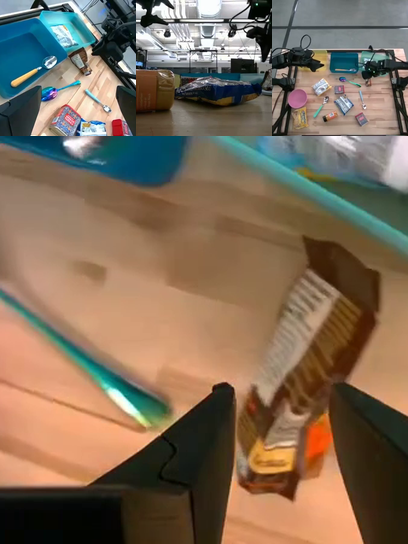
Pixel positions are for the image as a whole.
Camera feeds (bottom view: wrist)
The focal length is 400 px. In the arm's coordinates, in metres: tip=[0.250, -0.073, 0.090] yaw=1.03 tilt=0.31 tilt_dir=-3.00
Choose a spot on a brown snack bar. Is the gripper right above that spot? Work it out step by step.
Brown snack bar: at (303, 383)
Going straight down, the gripper lands at: (305, 371)
Gap right in the image ≈ -0.001 m
Gap up in the image ≈ -0.005 m
Image right, in the arm's axes = (cos(yaw), sin(yaw)) = (cos(1.03), sin(1.03)) = (0.515, 0.857)
Image up, in the arm's axes = (-sin(yaw), cos(yaw)) = (-0.857, 0.515)
Move = gap right × image right + gap up × image up = -0.001 × (0.515, 0.857) + (-0.005) × (-0.857, 0.515) = (0.004, -0.003) m
New position = tip + move = (0.250, -0.073) + (0.004, -0.003) = (0.254, -0.076) m
Distance to move = √(0.004² + (-0.003)²) = 0.005 m
Lined up (within 0.02 m)? 0.005 < 0.02, so yes
